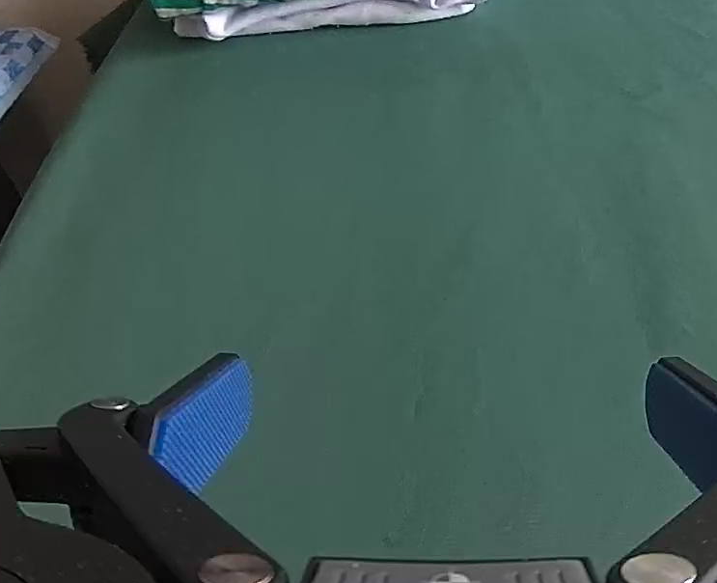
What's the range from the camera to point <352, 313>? 33.8 cm
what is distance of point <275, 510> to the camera 28.3 cm
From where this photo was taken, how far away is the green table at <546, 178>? 37.5 cm
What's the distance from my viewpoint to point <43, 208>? 41.2 cm
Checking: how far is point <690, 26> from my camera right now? 44.6 cm
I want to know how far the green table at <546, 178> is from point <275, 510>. 21.9 cm
